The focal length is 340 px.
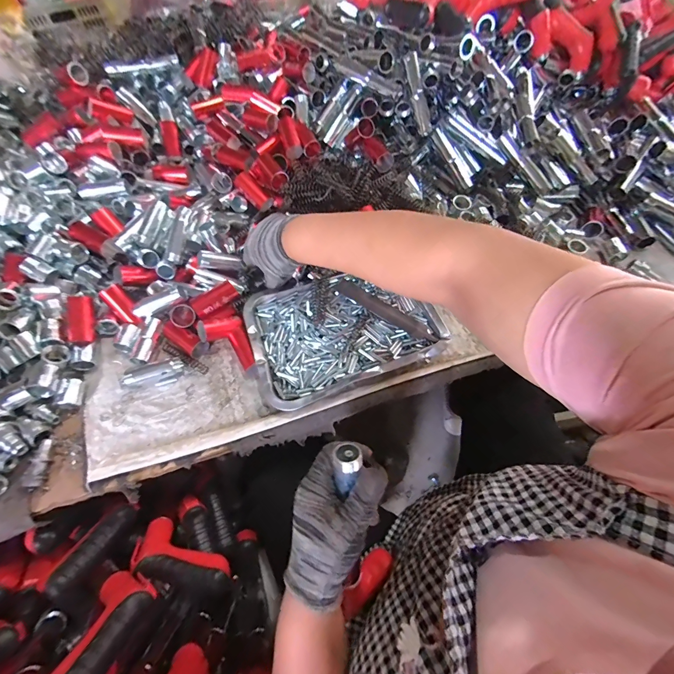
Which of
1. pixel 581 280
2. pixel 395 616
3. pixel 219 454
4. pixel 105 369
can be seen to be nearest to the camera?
pixel 581 280

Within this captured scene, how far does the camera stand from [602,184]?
610 mm

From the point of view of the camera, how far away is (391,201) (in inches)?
20.39

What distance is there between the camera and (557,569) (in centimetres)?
20.2

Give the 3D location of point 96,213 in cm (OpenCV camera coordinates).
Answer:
(-35.9, -18.4, 51.2)

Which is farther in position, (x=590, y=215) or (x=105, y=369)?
(x=590, y=215)

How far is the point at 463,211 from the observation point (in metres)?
0.553

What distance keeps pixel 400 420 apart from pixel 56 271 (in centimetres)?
89.0

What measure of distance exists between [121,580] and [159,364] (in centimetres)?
25.1

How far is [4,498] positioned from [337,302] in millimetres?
462

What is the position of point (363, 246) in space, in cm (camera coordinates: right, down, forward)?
(2.8, -9.6, 36.1)

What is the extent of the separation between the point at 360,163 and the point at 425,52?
21.5 cm

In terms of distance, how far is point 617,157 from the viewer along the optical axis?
0.587m

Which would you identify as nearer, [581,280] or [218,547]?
[581,280]

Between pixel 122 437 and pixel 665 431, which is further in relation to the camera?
pixel 122 437

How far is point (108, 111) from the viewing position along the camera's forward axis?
0.599m

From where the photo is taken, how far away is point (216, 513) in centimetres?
50.5

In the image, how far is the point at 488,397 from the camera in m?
0.509

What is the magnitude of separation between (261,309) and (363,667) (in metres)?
0.397

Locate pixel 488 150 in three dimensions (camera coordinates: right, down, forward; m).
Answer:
(0.265, -0.327, 0.601)

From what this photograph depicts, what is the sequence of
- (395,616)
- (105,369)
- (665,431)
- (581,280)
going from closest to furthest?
1. (665,431)
2. (581,280)
3. (395,616)
4. (105,369)

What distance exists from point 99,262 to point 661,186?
92.2cm

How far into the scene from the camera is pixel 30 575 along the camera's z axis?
449 mm
